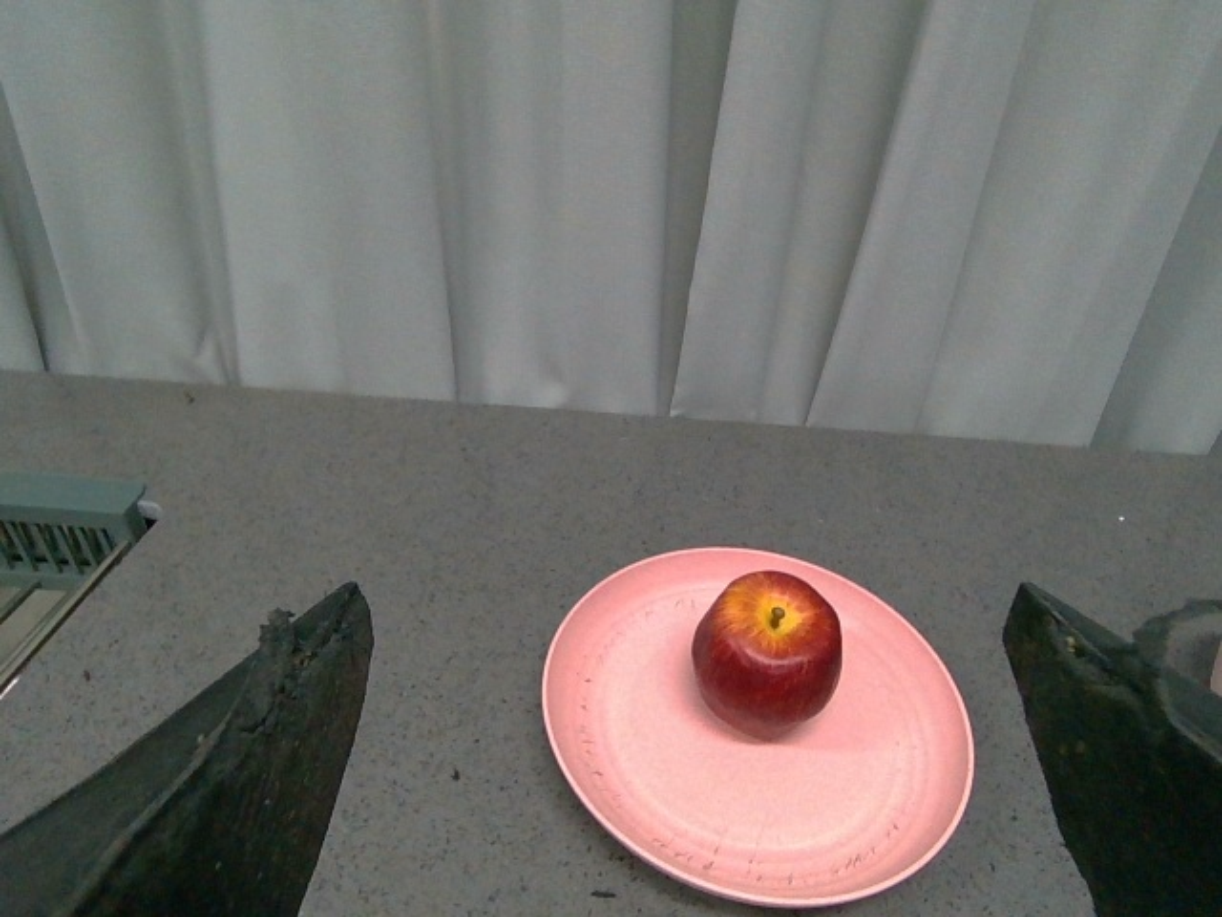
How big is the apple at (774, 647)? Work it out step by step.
True span ≈ 8.3 cm
Edges: (712, 710), (824, 598)
Span in the image = √((824 - 712)² + (710 - 598)²) = 158 px
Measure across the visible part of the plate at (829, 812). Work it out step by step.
True span ≈ 22.3 cm
Edges: (553, 645), (962, 809)
Span in the image = √((962 - 553)² + (809 - 645)²) = 441 px
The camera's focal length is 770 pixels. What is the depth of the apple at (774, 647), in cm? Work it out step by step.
Depth = focal length × true span / span in the image = 770 × 8.3 / 158 = 40.4 cm
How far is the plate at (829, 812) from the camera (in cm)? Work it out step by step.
Depth = focal length × true span / span in the image = 770 × 22.3 / 441 = 38.9 cm
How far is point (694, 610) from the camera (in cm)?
48.7
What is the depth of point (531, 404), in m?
0.73
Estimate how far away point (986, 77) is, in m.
0.53
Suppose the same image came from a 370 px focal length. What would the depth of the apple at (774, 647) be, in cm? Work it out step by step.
Depth = focal length × true span / span in the image = 370 × 8.3 / 158 = 19.4 cm
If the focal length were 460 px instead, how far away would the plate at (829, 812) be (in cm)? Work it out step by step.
Depth = focal length × true span / span in the image = 460 × 22.3 / 441 = 23.3 cm
